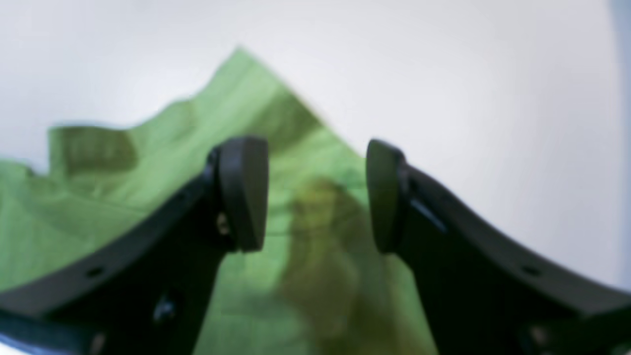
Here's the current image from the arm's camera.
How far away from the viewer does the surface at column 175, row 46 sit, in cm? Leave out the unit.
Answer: 17.0
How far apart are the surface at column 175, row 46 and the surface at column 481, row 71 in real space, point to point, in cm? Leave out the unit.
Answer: 18.5
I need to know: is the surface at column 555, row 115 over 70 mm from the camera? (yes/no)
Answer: yes
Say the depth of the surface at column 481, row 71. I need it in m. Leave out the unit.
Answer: 0.152
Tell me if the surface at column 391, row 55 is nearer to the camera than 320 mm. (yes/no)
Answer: yes
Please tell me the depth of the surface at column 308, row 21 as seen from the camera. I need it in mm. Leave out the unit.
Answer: 166
